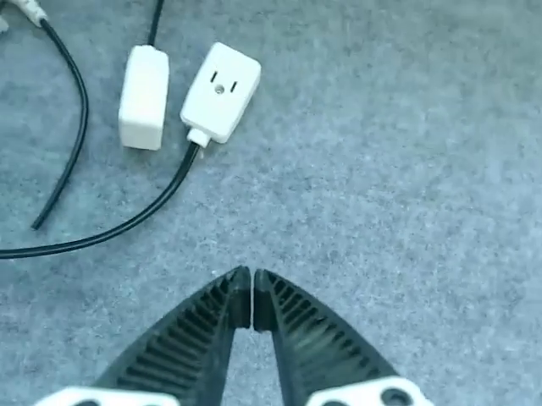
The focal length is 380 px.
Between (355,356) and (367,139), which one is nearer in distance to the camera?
(355,356)

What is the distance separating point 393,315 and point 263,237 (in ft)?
0.295

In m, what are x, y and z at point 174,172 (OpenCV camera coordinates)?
(-0.060, -0.018, 0.213)

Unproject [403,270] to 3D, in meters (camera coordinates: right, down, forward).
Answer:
(0.074, 0.040, 0.230)

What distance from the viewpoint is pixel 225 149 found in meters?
0.221

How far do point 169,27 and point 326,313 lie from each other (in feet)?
0.648

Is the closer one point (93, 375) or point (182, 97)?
point (93, 375)

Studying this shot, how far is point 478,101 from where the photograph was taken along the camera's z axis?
0.836ft

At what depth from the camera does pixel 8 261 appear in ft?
0.633

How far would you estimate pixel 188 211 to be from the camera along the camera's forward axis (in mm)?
212

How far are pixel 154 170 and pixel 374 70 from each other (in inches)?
5.90

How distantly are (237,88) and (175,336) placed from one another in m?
0.148

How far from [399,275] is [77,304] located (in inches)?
7.02

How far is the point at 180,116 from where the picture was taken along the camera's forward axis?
0.678 ft

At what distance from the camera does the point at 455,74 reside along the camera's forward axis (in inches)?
10.04

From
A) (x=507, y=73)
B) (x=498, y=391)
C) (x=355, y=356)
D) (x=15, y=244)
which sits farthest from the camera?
(x=507, y=73)

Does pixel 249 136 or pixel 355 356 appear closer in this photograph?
pixel 355 356

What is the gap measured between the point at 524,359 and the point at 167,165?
245 millimetres

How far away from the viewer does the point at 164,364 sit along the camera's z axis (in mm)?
85

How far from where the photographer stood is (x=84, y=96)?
0.210 m

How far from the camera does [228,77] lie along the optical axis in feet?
0.676

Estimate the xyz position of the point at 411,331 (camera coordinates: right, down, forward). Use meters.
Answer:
(0.077, 0.076, 0.227)

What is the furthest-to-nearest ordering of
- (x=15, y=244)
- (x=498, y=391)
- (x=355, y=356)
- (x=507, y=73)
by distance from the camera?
(x=507, y=73)
(x=498, y=391)
(x=15, y=244)
(x=355, y=356)
